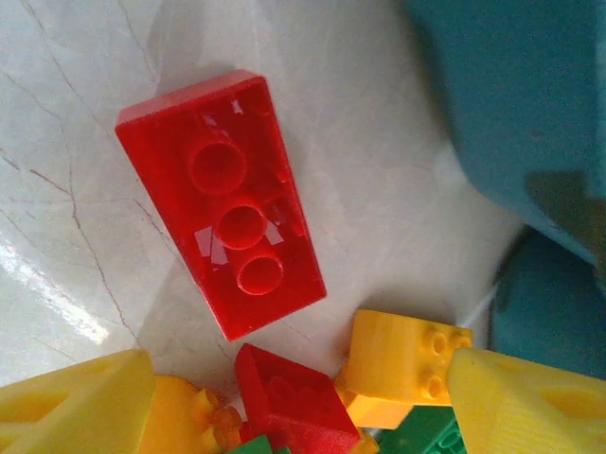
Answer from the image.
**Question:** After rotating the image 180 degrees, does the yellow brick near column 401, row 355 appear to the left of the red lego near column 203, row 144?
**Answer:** Yes

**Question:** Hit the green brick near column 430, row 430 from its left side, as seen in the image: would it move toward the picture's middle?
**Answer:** No

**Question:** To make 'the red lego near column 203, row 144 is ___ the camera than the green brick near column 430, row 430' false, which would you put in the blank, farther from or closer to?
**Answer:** Farther from

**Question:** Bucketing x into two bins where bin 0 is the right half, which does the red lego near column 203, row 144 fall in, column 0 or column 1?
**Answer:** Column 1

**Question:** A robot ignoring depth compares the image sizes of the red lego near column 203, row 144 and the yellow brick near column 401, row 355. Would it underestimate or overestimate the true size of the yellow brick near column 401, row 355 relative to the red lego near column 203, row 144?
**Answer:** Underestimate

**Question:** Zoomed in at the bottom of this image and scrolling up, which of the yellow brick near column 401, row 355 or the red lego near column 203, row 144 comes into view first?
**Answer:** The yellow brick

